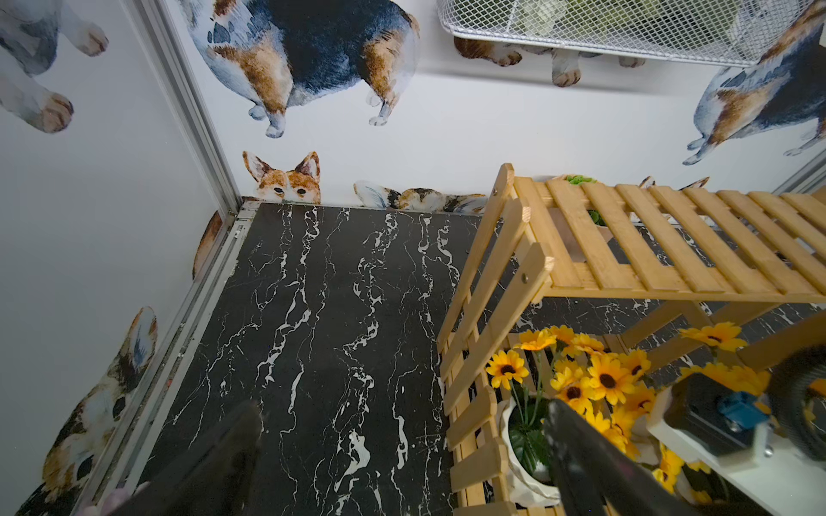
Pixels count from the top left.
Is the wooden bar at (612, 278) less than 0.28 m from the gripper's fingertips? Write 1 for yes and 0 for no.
1
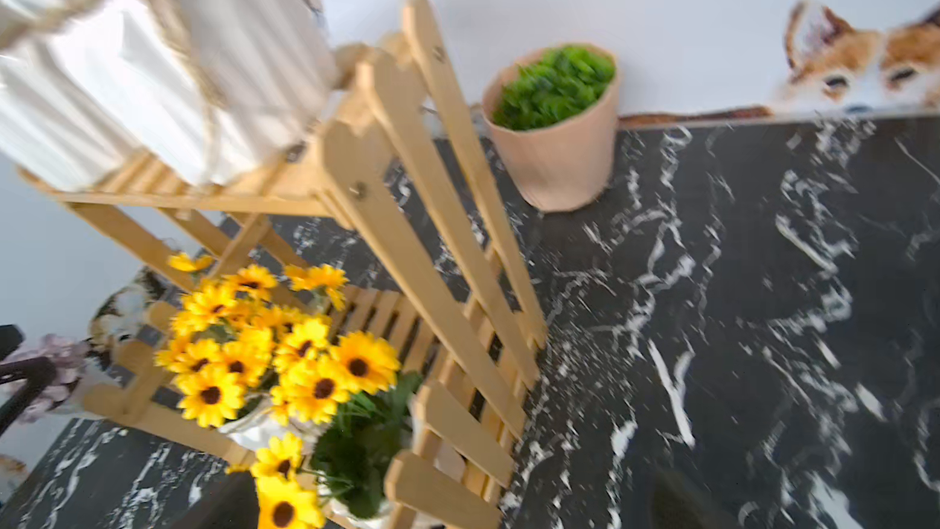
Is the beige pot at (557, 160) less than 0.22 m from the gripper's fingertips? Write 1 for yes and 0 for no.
0
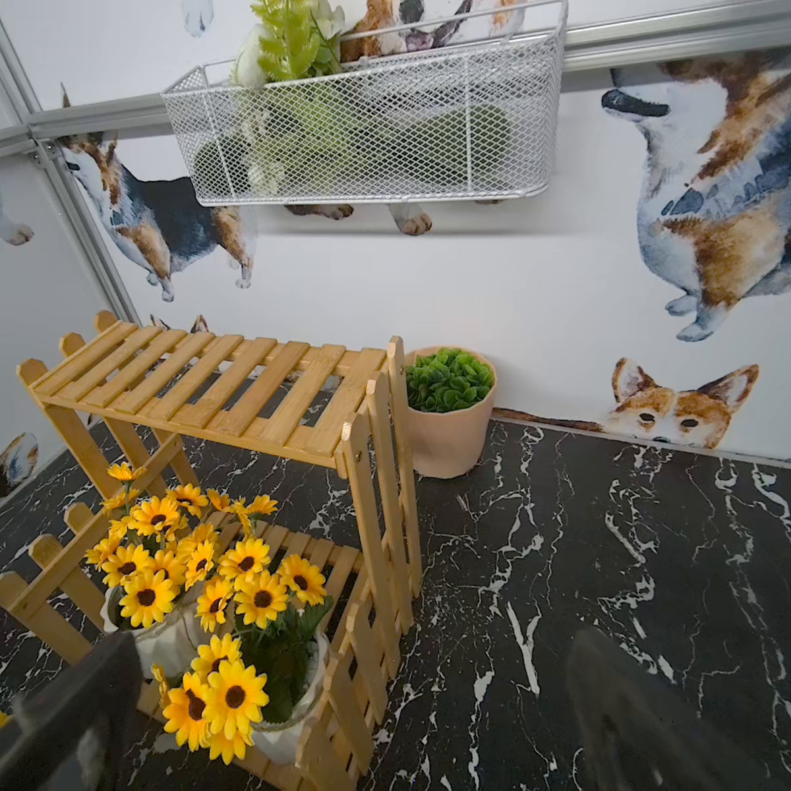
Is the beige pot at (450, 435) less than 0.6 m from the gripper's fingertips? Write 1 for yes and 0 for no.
1
